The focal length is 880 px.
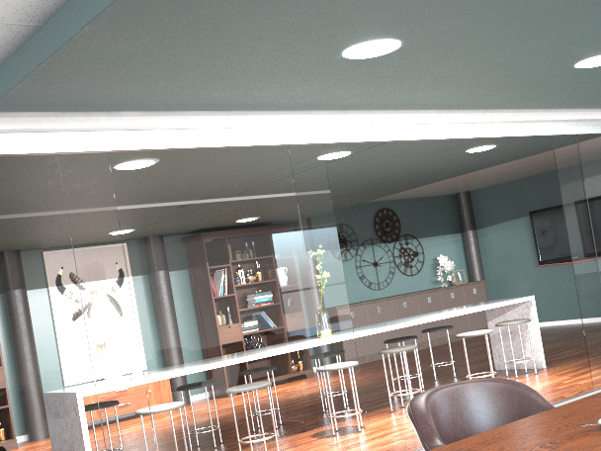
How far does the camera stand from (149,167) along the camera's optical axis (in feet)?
13.8

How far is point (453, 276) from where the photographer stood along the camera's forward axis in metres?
13.4

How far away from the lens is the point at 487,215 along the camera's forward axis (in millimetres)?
13565

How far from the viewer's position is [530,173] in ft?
40.8

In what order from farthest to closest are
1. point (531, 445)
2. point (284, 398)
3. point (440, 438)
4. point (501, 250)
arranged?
1. point (501, 250)
2. point (284, 398)
3. point (440, 438)
4. point (531, 445)

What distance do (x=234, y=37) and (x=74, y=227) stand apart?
4.18 ft

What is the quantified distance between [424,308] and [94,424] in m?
9.12

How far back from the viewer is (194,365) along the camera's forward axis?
418cm

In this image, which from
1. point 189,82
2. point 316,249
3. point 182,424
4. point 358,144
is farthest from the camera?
point 358,144

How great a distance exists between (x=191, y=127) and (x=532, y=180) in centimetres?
938

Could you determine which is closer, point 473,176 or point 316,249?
point 316,249

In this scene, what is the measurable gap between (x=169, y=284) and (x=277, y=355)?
696 mm

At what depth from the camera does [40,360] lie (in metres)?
3.76

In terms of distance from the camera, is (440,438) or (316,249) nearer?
(440,438)

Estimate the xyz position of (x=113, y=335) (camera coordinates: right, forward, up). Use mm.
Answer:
(-846, 3966, -499)

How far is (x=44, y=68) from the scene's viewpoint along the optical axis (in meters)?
3.22

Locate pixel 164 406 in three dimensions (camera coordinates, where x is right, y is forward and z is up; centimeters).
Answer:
(-63, 405, -84)

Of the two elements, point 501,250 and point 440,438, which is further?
point 501,250

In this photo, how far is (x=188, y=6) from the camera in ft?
9.22

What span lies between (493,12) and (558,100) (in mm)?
2392

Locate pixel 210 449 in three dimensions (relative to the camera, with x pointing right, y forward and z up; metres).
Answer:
(-0.43, 4.15, -1.07)

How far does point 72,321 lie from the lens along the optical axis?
3.87 m

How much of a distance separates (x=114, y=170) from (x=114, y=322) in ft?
2.31
